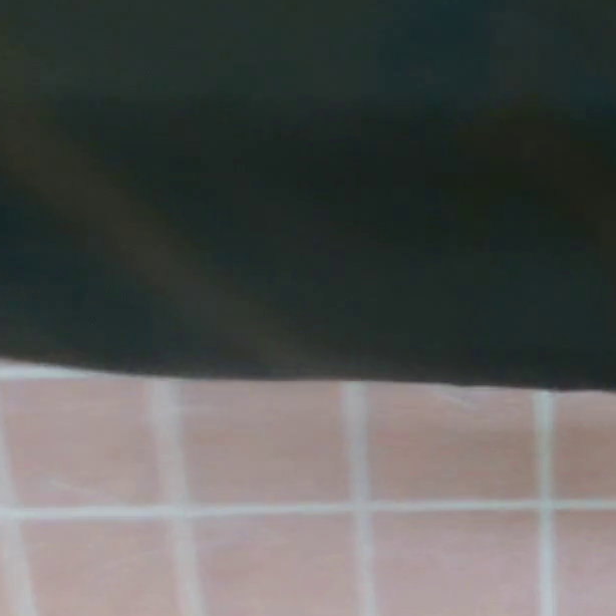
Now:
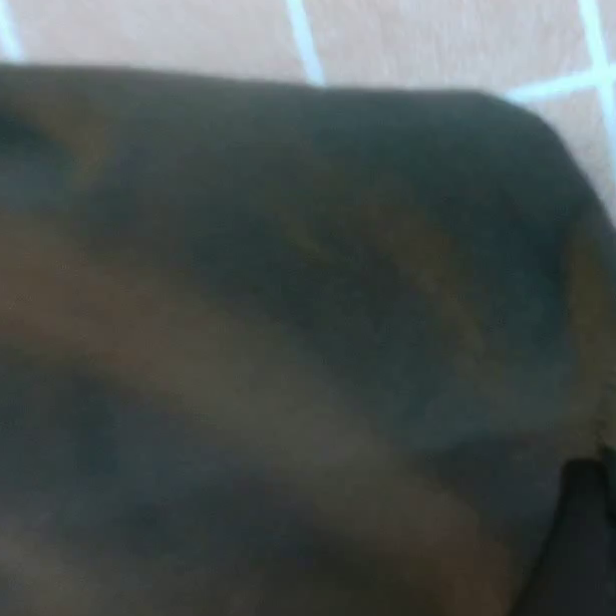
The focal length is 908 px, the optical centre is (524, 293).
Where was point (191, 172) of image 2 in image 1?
out of view
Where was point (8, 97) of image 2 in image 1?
out of view
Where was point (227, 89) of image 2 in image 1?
out of view
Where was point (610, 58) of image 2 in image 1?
out of view
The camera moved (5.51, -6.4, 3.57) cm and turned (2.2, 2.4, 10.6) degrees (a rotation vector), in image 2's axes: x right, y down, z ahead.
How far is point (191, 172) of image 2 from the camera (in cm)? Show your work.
In image 1: out of view, so can't triangulate
Depth by eye ≈ 13.6 cm
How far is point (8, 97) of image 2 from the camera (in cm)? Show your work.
In image 1: out of view, so can't triangulate
Depth by eye ≈ 13.5 cm
